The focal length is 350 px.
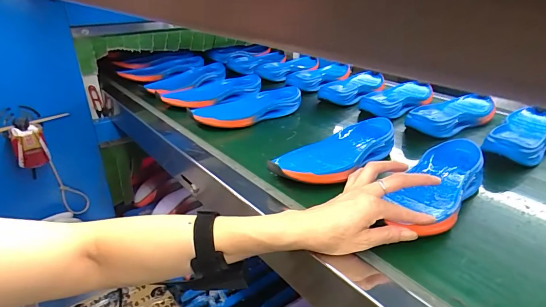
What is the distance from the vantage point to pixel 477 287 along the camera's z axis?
1.146 ft

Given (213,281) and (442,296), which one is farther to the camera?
(213,281)

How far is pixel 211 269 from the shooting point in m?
0.371

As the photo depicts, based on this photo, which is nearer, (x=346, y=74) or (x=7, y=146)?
(x=7, y=146)

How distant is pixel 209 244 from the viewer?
0.366 metres

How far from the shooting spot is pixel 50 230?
12.72 inches

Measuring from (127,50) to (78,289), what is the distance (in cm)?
77.7

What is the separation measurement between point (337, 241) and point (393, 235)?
64 millimetres

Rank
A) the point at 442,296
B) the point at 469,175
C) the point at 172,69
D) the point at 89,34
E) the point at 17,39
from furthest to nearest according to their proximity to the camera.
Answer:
the point at 172,69 → the point at 89,34 → the point at 17,39 → the point at 469,175 → the point at 442,296

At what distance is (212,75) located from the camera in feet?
3.151

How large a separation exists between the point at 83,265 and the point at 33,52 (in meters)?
0.704

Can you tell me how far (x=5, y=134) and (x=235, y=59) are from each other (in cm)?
63.7

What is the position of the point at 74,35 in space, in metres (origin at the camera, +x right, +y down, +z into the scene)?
(-0.498, -0.297, 0.871)

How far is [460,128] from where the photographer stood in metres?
0.690

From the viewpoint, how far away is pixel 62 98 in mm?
885

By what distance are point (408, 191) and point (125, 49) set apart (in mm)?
844

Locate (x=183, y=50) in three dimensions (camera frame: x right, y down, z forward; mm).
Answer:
(-271, -313, 1050)

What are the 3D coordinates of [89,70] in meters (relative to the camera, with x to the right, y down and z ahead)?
(-0.478, -0.216, 0.906)

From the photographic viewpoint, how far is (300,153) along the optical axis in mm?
558

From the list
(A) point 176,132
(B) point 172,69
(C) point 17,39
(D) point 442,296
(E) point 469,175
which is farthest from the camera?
(B) point 172,69

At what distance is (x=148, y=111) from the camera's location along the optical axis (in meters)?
0.804

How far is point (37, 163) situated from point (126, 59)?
16.39 inches

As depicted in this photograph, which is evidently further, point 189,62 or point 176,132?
point 189,62
